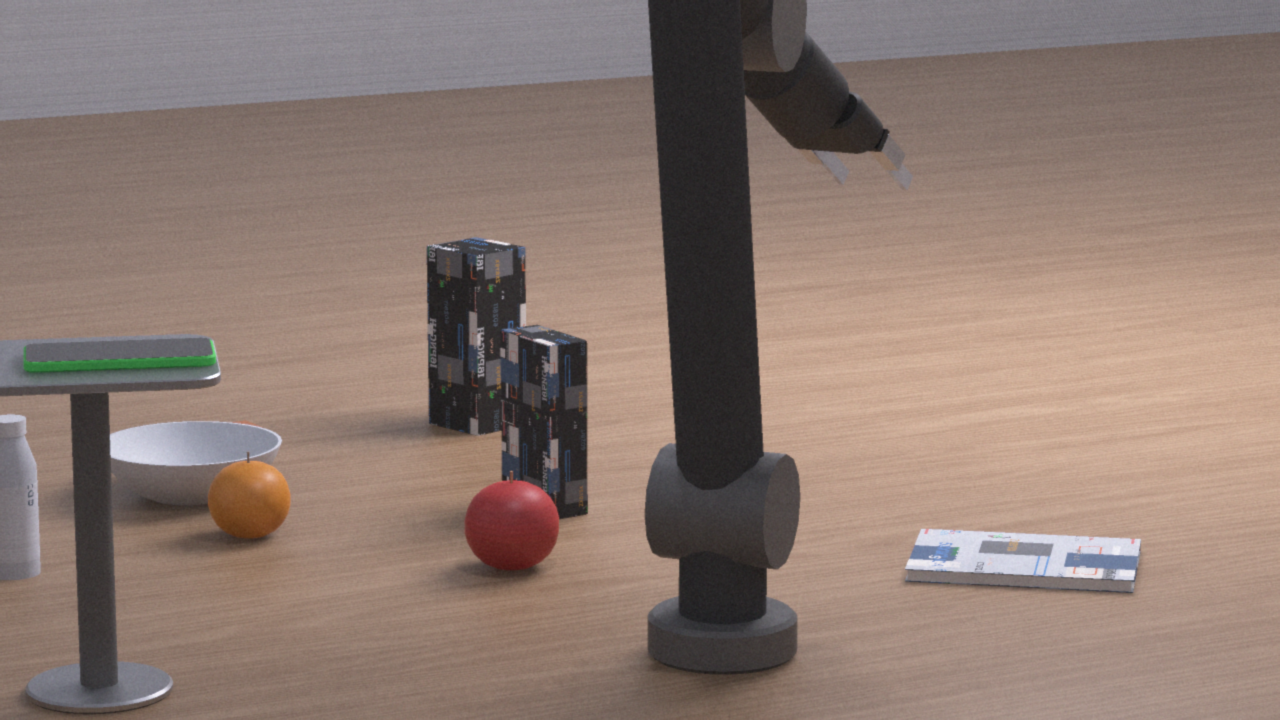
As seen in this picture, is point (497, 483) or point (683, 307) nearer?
point (683, 307)

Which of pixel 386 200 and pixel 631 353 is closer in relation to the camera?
pixel 631 353

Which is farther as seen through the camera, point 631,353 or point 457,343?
point 631,353

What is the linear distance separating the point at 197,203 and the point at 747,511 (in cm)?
222.6

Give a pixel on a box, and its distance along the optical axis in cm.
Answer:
[470, 328], 357.7 cm

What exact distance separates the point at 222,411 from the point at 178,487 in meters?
0.412

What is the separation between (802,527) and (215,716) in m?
0.720

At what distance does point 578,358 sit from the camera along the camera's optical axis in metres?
3.262

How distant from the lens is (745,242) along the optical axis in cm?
275.2

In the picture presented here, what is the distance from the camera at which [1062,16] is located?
6.445 metres

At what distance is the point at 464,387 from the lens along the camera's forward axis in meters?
3.598

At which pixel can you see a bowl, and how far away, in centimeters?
[185, 457], 342.8 centimeters

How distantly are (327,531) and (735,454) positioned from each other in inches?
22.55

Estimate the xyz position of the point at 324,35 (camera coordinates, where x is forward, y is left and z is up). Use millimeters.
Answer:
(5825, 513, 527)

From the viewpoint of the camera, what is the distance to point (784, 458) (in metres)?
2.833

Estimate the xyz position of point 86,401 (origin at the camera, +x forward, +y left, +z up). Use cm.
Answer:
(271.8, 42.0, -3.1)

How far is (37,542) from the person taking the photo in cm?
309.9

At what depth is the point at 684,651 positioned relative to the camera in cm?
282.8

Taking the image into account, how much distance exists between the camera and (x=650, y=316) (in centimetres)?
416.3
